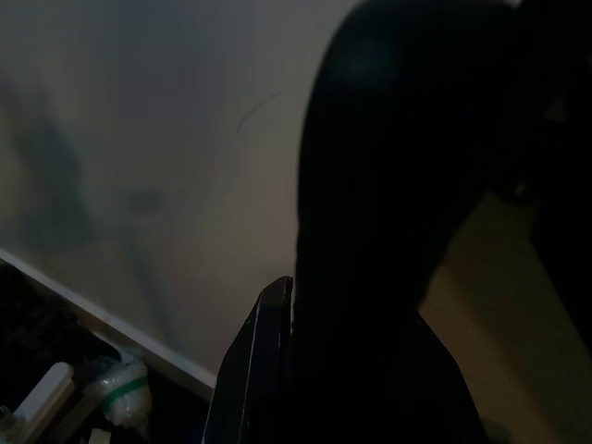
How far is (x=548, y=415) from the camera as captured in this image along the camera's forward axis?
847 millimetres

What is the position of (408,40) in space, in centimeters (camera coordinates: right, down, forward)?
(2.2, -3.5, 7.4)

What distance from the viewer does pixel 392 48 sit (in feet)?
0.242

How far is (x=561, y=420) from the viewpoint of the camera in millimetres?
853

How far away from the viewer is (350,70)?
85 mm

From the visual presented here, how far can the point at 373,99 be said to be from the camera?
71mm

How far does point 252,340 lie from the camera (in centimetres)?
8.0

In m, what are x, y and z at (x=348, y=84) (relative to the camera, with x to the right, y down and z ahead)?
(0.011, -0.029, 0.081)

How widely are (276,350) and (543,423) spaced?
3.472 feet

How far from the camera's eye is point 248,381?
0.228ft

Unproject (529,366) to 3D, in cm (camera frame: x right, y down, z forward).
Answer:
(50.9, 32.7, 82.0)

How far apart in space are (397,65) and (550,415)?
106.7 cm

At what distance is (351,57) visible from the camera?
3.62 inches

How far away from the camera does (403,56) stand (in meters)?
0.070
